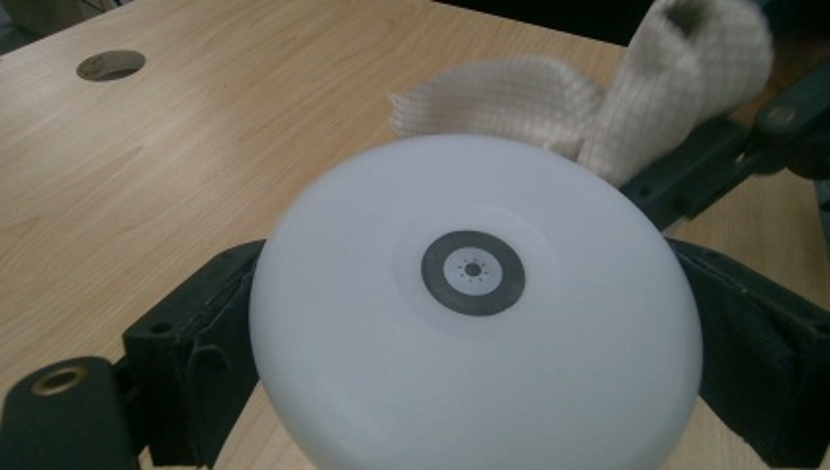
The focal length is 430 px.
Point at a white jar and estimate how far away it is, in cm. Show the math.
Position in the image: (474, 314)
Opposite edges: (251, 302), (693, 302)
Span in the image = 693 - 251 = 442 px
Physical span ≈ 7.4 cm
Distance from the camera = focal length · physical span / span in the image = 430 · 7.4 / 442 = 7.2 cm
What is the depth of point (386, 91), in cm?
33.2
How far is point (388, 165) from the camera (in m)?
0.087
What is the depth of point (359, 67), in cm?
35.1
